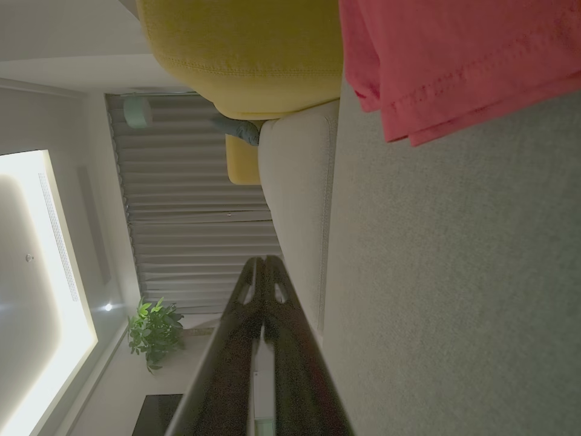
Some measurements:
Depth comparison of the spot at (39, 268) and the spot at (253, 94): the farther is the spot at (39, 268).
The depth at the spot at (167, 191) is 3.7 metres.
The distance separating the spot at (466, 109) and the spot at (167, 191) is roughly 4.0 metres.
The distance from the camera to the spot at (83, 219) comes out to 3.3 metres.
